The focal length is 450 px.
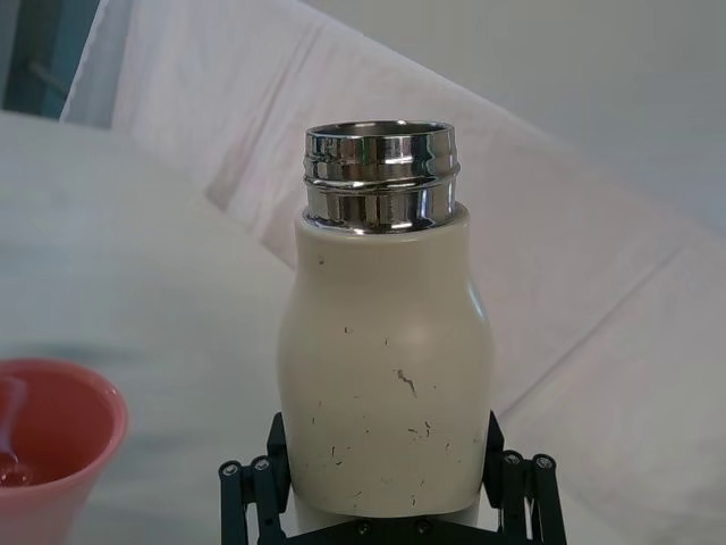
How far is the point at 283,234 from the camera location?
26.97 inches

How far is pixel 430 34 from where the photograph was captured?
24.68 inches

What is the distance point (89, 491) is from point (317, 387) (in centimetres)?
12.5

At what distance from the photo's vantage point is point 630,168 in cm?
56.6

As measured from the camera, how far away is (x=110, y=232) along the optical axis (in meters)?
0.47

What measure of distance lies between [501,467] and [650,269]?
414mm

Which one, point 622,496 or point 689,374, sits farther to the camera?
point 622,496

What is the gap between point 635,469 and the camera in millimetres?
497

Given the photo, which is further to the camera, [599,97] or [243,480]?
[599,97]

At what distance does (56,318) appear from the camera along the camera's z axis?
13.09 inches

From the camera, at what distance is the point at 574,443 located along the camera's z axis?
520 mm

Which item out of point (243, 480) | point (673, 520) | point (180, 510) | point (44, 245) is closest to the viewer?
point (243, 480)

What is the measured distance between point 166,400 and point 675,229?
1.646ft

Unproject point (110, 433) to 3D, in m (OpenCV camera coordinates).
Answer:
(-0.111, 0.066, 0.192)

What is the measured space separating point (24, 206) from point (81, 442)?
13.16 inches

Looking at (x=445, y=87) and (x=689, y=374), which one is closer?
(x=689, y=374)

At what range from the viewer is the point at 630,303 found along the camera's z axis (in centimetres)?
47.9

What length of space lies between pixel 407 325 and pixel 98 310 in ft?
1.10

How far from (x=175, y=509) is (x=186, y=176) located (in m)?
0.62

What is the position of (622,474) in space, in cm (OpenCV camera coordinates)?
(29.0, 22.1, 50.3)

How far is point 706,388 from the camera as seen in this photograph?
460 mm

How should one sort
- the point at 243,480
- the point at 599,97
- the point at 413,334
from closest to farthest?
the point at 413,334 < the point at 243,480 < the point at 599,97

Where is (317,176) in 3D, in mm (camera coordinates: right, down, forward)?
(-13, -27, 117)
